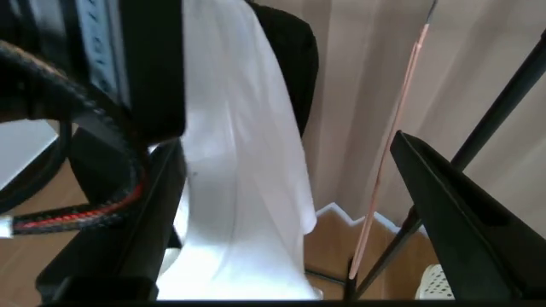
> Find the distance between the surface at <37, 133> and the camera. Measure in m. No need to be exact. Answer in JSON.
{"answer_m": 1.55}
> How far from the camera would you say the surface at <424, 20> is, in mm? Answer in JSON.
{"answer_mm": 619}
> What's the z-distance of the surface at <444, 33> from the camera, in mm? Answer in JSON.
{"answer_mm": 656}
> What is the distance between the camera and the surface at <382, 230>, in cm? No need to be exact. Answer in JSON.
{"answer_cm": 135}
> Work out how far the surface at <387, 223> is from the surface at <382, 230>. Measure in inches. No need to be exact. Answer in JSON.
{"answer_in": 2}
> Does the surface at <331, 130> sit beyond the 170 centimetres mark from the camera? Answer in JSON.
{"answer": false}
